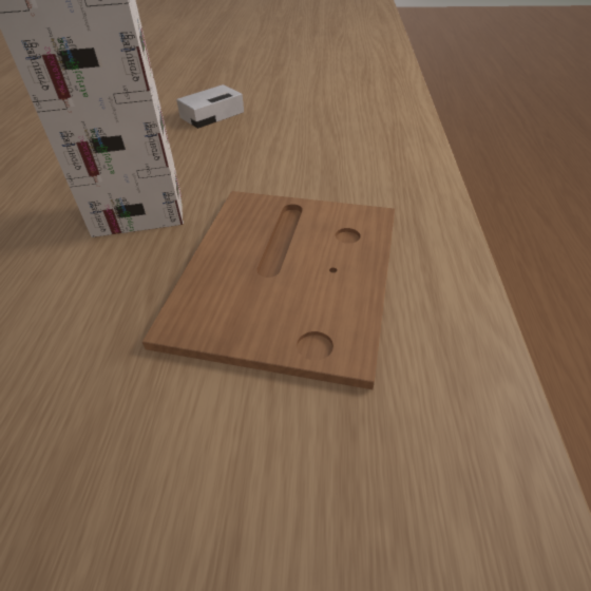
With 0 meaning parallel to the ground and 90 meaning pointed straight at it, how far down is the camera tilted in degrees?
Approximately 45 deg
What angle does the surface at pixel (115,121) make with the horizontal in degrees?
Approximately 90 deg
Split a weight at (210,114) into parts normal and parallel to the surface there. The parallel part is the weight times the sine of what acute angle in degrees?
Approximately 90 deg
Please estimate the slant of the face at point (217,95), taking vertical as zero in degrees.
Approximately 89 deg
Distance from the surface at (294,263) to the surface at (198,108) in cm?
Approximately 29 centimetres
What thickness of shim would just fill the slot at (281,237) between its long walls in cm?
Approximately 2 centimetres
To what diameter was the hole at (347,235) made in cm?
Approximately 2 centimetres
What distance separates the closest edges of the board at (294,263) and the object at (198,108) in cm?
Approximately 17 centimetres
